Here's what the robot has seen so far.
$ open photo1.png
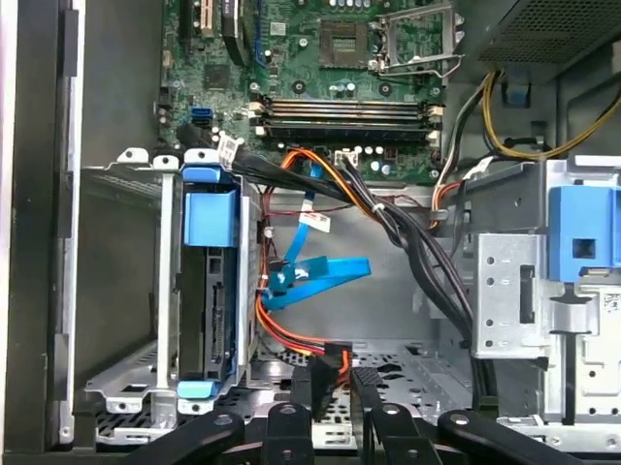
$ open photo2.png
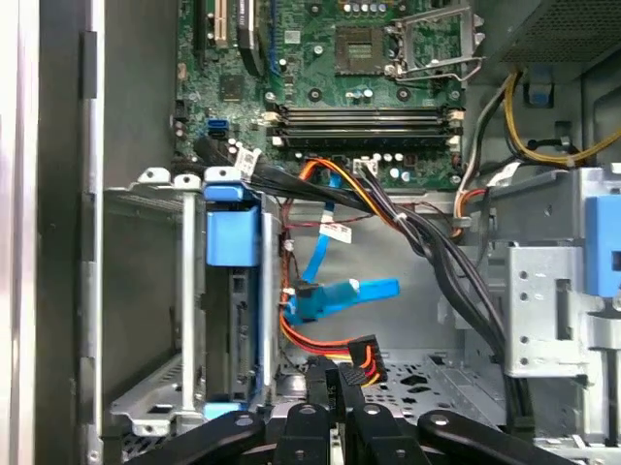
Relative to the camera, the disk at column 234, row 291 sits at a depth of 191 millimetres.
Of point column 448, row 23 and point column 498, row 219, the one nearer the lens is point column 498, row 219.
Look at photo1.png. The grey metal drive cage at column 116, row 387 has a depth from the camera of 197 millimetres.
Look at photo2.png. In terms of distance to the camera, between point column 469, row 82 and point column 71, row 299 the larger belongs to point column 469, row 82.
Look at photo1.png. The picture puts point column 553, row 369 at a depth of 186 millimetres.
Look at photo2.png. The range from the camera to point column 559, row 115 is 331 millimetres.
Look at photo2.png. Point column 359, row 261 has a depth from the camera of 342 millimetres.
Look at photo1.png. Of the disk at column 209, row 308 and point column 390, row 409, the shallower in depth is point column 390, row 409.
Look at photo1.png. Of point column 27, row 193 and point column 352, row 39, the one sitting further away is point column 352, row 39.
